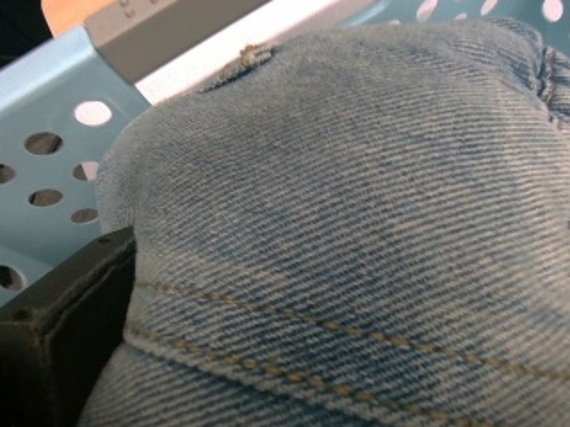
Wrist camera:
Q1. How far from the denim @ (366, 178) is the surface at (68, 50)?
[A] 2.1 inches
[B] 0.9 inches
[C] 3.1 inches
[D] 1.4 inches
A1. C

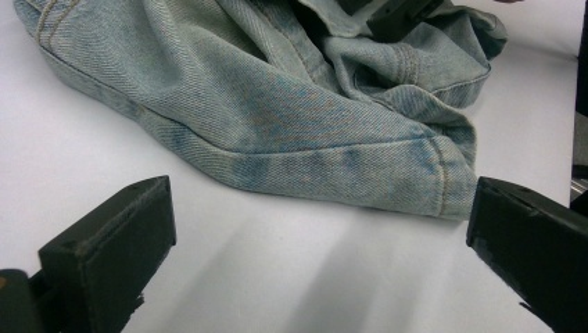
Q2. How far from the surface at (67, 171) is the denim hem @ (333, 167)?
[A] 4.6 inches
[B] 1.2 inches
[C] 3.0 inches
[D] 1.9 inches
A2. A

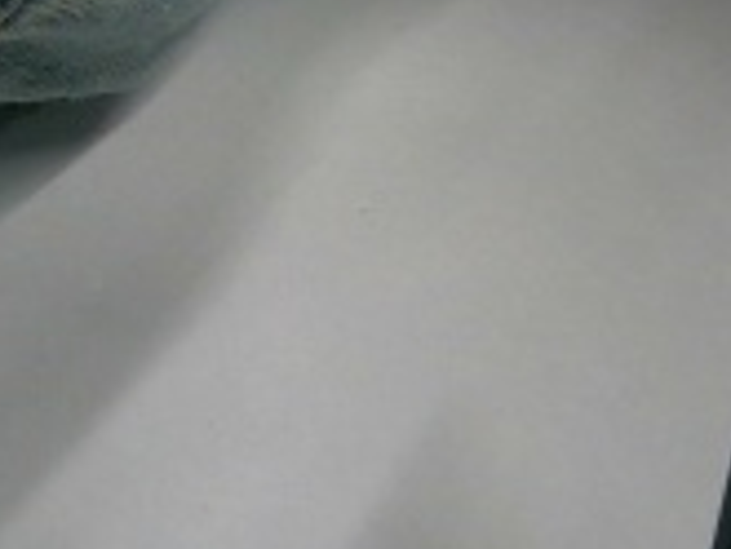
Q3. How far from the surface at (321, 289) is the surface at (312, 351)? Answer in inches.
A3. 0.6 inches.

